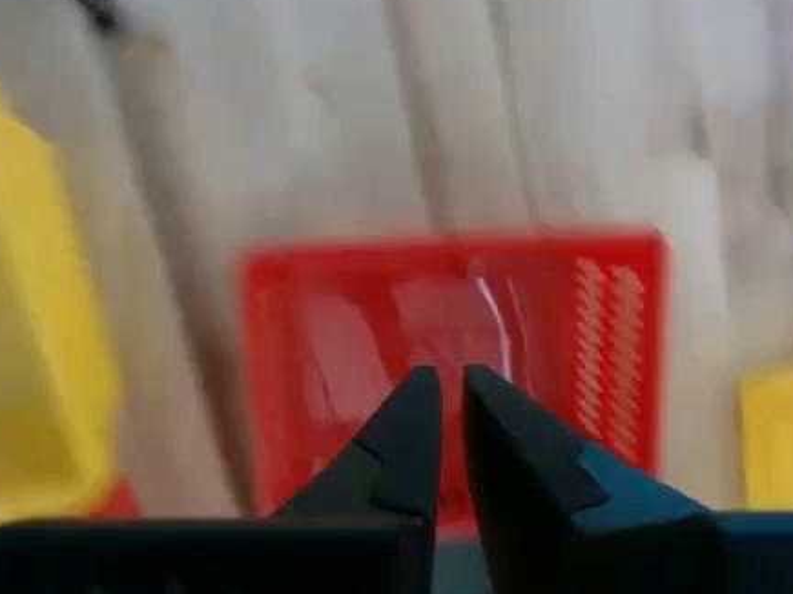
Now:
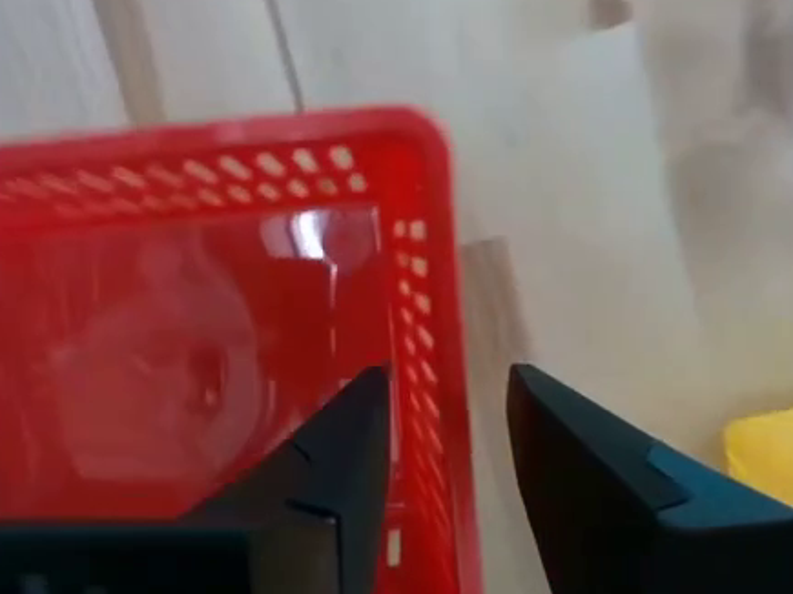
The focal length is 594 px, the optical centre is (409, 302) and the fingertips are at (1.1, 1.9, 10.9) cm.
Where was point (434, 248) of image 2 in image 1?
[649, 298]
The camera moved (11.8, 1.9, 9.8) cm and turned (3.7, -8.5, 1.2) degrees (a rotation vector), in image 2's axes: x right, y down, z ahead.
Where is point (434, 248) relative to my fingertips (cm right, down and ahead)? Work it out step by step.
Same point in image 1: (649, 298)
Lens distortion: small
With the camera's turn undone = (649, 298) rotated by (-3.7, 8.5, -1.2) degrees = (760, 331)
Shift in x = 760 − 434 = 326 px
Pixels from centre = 760 − 409 = 351 px
Depth = (focal length × move right − pixels from centre × move ahead) / shift = (594 × 11.8 − 351 × 9.8) / 326 = (7009.2 − 3439.8) / 326 = 3569.4 / 326 = 10.9 cm
Right of the camera = (x − centre x) × depth / focal length = (434 − 409) × 10.9 / 594 = 0.5 cm
Down from the camera = (y − centre y) × depth / focal length = (248 − 302) × 10.9 / 594 = -1.0 cm
Offset = (right, down, depth) − fingertips = (0.5, -1.0, 10.9) − (1.1, 1.9, 10.9) = (-0.6, -2.9, 0.0) cm
Between the fingers? no
